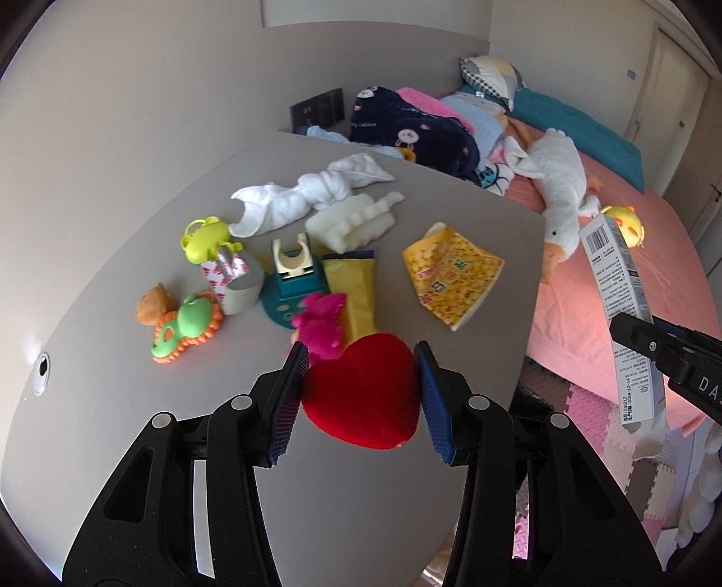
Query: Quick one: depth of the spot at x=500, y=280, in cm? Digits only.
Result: 25.9
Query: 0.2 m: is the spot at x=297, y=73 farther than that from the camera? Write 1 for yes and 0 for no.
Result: 1
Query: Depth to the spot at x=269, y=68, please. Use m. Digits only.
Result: 0.361
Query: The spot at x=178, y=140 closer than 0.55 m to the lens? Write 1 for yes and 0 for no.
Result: 1
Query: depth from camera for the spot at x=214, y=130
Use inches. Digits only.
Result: 13.8
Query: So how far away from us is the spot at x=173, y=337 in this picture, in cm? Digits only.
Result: 19.3
